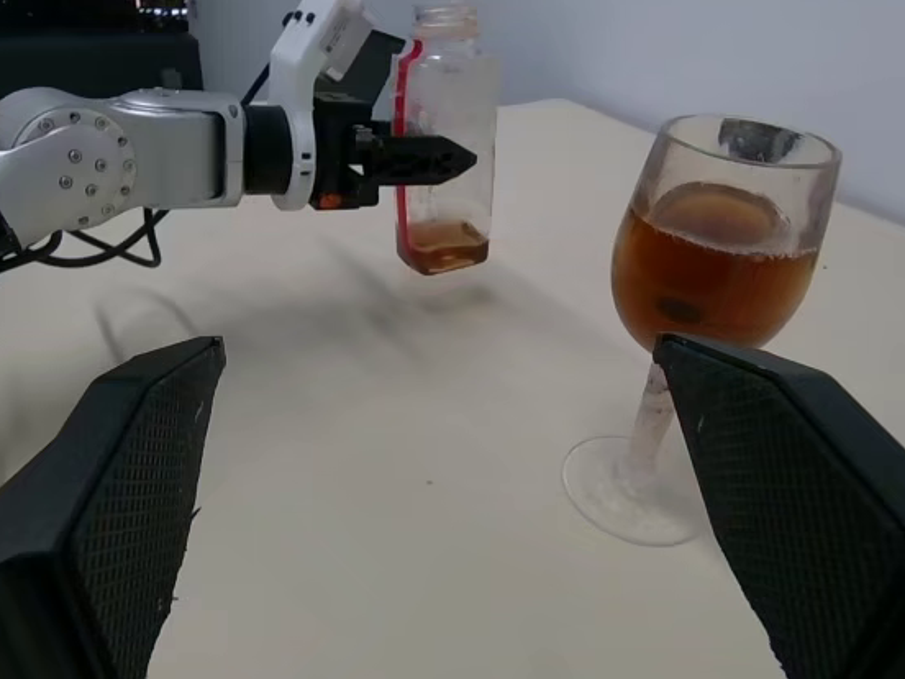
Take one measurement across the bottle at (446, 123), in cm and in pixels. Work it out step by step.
Real size ≈ 15.7 cm
Edge pixels: (446, 4), (446, 271)
Apparent size = 271 − 4 = 267 px
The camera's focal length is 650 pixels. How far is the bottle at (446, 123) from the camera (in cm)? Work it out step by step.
Depth = focal length × real size ÷ apparent size = 650 × 15.7 ÷ 267 = 38.2 cm
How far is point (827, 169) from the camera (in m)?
0.19
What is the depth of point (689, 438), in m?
0.10
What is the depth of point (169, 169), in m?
0.30
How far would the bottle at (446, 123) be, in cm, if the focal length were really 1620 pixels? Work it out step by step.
Depth = focal length × real size ÷ apparent size = 1620 × 15.7 ÷ 267 = 95.3 cm
